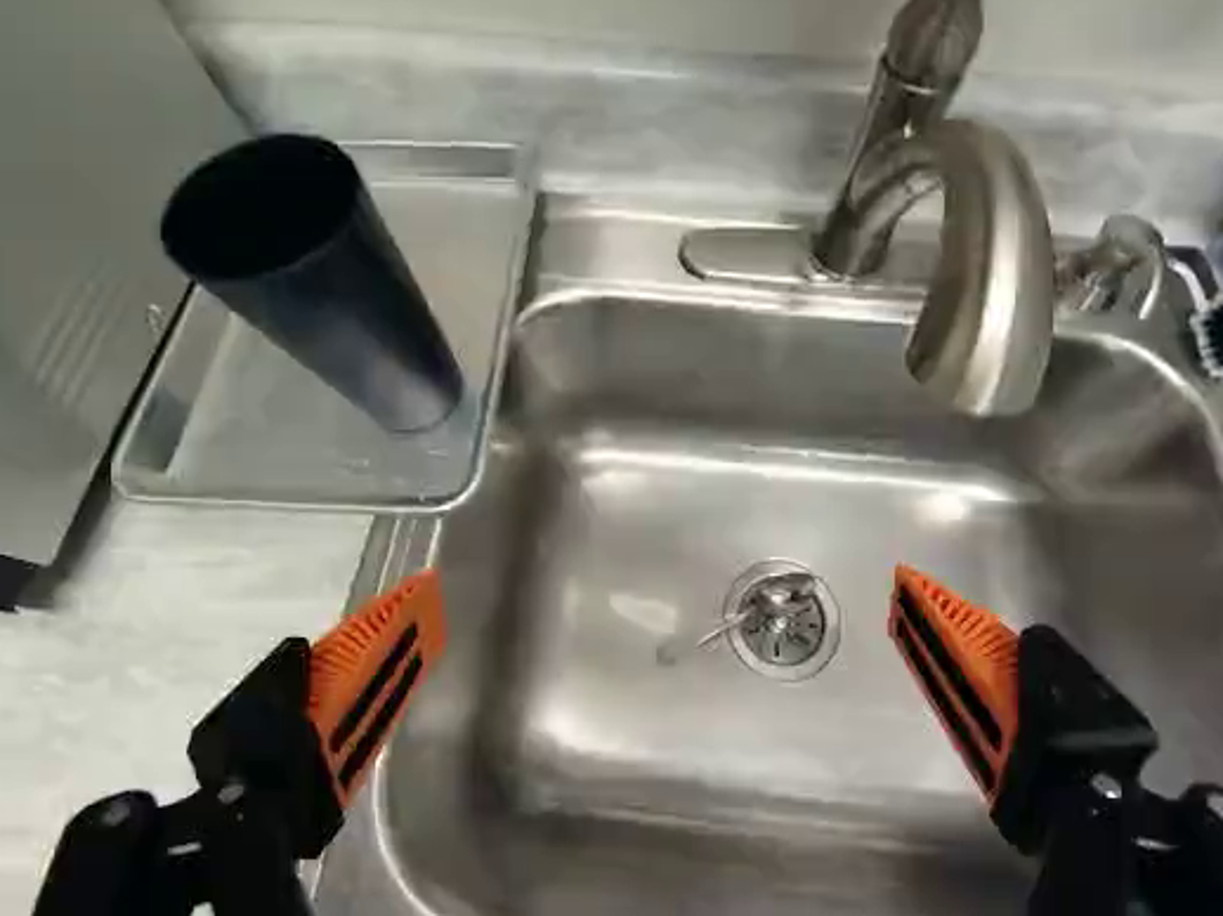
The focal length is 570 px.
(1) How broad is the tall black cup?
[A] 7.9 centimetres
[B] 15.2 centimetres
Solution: A
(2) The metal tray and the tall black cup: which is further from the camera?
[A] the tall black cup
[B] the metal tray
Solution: B
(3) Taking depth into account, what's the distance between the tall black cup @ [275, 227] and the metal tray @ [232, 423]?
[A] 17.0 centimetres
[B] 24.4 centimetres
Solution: A
